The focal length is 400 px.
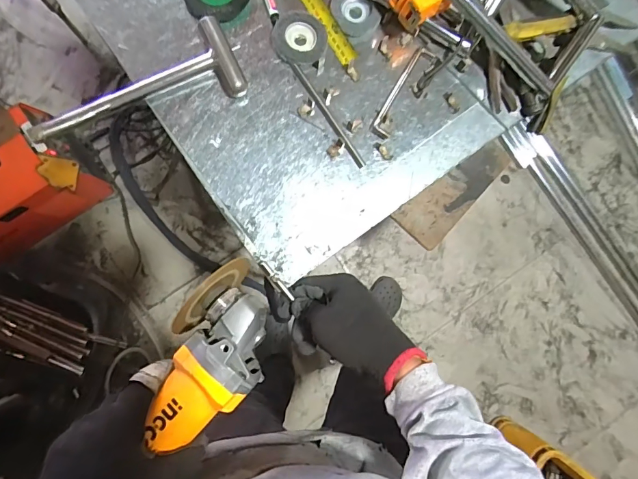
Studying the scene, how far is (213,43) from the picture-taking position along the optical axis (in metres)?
0.46

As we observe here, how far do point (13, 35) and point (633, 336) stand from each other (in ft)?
7.95

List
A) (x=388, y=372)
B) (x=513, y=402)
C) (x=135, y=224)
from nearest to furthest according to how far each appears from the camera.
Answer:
(x=388, y=372)
(x=135, y=224)
(x=513, y=402)

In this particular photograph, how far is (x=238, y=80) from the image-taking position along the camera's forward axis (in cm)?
46.3

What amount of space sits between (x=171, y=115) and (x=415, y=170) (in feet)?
0.98

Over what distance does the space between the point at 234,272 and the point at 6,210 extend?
2.909 ft

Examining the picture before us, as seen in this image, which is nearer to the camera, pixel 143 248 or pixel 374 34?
pixel 374 34

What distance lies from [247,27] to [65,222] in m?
1.09

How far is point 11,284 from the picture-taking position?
1.10 m

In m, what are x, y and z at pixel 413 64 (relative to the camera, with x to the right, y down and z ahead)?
(0.117, -0.217, 0.502)

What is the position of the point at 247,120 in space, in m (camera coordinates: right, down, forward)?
(-0.086, -0.143, 0.481)

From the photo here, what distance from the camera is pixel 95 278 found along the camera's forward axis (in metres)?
1.30

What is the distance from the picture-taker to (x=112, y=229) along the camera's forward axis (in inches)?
51.56

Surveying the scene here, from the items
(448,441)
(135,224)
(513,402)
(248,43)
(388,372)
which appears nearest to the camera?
(448,441)

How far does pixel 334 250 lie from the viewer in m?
0.48

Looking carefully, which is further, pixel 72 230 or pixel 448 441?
pixel 72 230

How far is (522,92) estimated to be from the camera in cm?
50.6

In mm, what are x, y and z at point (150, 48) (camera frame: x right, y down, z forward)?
(-202, -229, 477)

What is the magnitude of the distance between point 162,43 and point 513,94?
436 mm

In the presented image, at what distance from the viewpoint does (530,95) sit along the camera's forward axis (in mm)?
504

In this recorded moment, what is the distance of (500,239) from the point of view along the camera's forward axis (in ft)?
4.75

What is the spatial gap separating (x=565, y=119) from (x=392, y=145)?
1.35 m

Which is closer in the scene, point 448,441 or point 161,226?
point 448,441
